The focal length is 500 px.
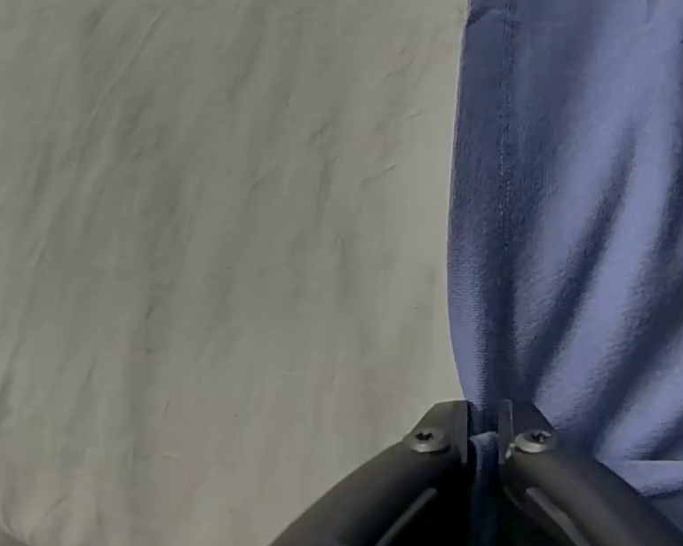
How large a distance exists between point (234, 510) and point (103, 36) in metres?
0.23

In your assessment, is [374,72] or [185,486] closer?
[185,486]

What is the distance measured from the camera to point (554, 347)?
0.442 ft

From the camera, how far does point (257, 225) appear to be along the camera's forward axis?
17.5 cm

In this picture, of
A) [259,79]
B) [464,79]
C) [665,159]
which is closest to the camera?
[665,159]

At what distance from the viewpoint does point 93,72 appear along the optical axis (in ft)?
0.73

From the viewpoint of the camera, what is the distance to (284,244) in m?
0.17

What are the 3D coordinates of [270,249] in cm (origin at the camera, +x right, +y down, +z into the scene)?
(-2.4, -0.7, 17.0)

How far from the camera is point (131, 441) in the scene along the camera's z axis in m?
0.16

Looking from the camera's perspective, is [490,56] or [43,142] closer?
[490,56]

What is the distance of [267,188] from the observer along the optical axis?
178 millimetres

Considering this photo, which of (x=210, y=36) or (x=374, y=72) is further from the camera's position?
(x=210, y=36)

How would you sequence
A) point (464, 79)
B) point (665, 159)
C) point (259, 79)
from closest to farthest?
1. point (665, 159)
2. point (464, 79)
3. point (259, 79)

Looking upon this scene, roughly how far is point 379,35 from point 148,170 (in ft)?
0.35

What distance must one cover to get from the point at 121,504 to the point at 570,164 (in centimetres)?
19.0

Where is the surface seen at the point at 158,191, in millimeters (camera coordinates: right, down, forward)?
(-71, -29, 189)

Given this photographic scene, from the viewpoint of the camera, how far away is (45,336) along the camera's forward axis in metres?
0.18

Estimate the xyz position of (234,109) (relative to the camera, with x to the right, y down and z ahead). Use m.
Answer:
(-0.045, -0.062, 0.193)

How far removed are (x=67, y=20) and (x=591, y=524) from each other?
32.2 centimetres

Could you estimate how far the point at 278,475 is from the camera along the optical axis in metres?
0.15

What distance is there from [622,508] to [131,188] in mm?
191

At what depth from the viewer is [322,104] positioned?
184 millimetres

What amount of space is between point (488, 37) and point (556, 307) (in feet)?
0.36
